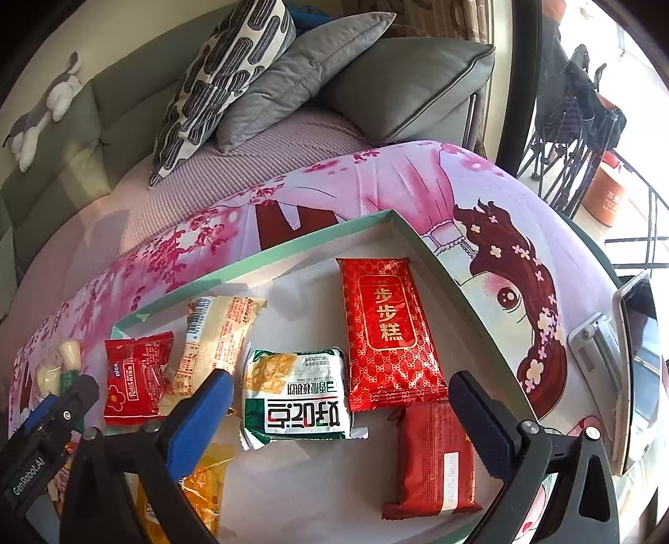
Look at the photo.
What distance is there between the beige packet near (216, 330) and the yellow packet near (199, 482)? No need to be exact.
Roughly 4 in in a straight line.
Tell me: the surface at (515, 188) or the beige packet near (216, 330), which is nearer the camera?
The nearer one is the beige packet near (216, 330).
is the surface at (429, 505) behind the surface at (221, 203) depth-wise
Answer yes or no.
No
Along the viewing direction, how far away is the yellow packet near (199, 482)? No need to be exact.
The yellow packet near (199, 482) sits about 4 in away.
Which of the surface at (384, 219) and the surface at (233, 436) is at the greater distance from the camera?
Looks like the surface at (384, 219).
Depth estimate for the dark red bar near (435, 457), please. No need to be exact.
4 in from the camera.
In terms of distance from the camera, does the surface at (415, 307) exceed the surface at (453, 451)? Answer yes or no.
Yes
